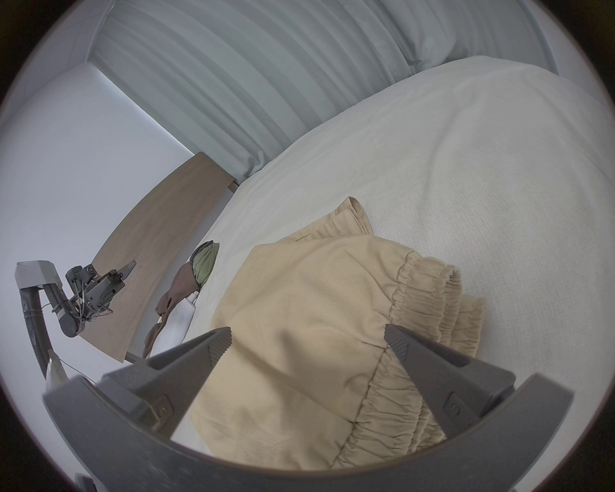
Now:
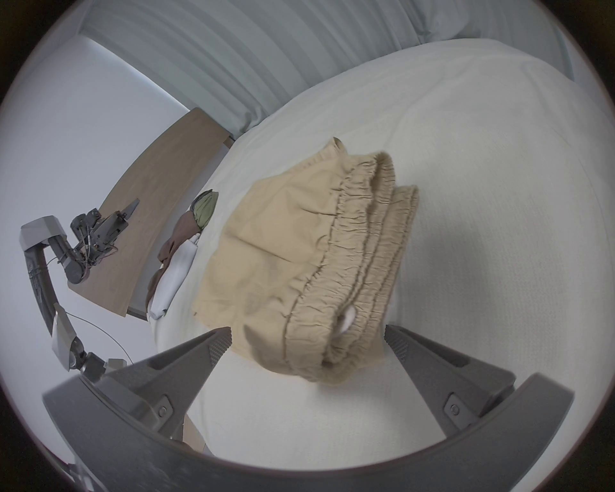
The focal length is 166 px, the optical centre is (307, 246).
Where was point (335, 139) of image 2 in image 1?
[351, 199]
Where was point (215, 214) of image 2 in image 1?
[214, 271]
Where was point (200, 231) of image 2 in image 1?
[198, 288]
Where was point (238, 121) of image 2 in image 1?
[241, 166]
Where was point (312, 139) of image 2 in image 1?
[319, 193]
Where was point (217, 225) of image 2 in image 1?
[216, 288]
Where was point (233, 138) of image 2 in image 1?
[236, 183]
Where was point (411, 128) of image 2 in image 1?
[449, 182]
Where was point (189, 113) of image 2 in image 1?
[194, 158]
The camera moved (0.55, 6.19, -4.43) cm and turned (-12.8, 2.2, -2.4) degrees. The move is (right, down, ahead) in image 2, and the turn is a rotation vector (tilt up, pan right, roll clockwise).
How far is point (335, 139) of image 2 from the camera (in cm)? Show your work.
Same point in image 1: (351, 199)
Lens distortion: too large to triangulate
Depth ~ 20.4 cm
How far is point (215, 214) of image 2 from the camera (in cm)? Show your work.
Same point in image 1: (214, 271)
Lens distortion: too large to triangulate
Depth ~ 46.8 cm
